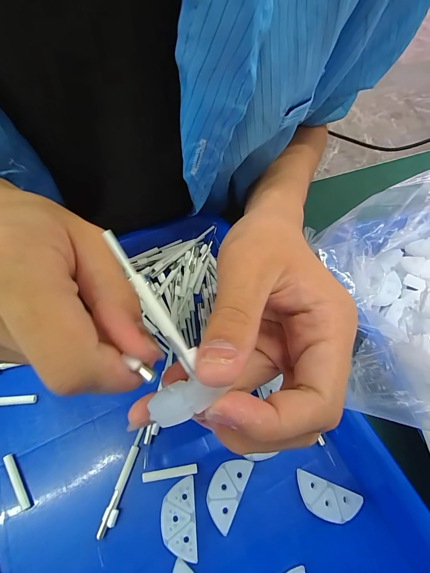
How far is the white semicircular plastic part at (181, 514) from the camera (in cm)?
17.5
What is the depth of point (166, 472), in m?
0.185
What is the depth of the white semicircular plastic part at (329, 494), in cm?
18.3
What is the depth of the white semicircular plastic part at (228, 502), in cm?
18.4
